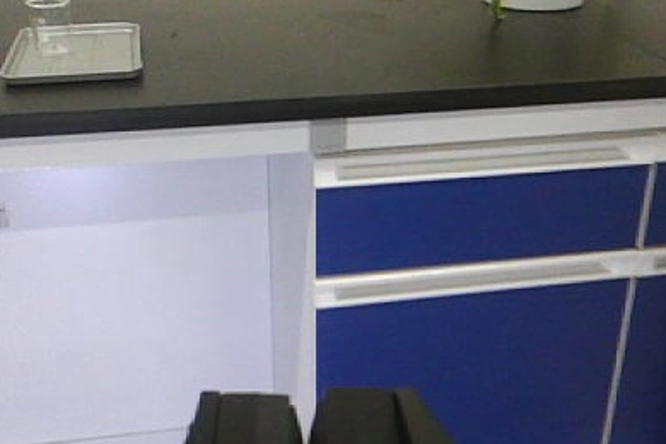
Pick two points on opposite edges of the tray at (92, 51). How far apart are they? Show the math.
Physical size ~ 14.9 cm
Edge pixels: (8, 57), (139, 49)
Size in pixels = sqrt((139 - 8)**2 + (57 - 49)**2) = 131 px
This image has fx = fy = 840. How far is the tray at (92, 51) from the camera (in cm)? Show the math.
Distance = focal length * physical size / size in pixels = 840 * 14.9 / 131 = 95.5 cm
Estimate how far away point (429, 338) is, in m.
1.026
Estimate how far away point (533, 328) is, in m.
1.049
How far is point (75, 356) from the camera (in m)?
1.364
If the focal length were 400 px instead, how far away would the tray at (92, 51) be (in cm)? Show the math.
Distance = focal length * physical size / size in pixels = 400 * 14.9 / 131 = 45.5 cm
